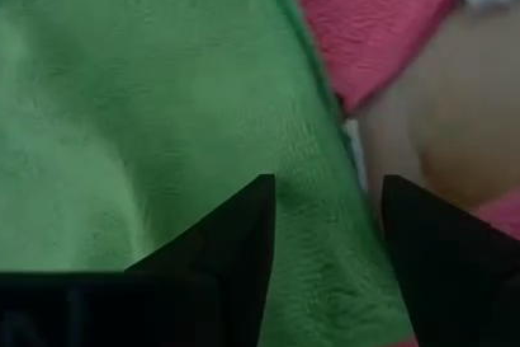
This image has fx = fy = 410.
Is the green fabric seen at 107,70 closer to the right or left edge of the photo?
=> Left
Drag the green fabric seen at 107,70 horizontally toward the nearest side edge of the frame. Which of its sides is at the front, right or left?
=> Left
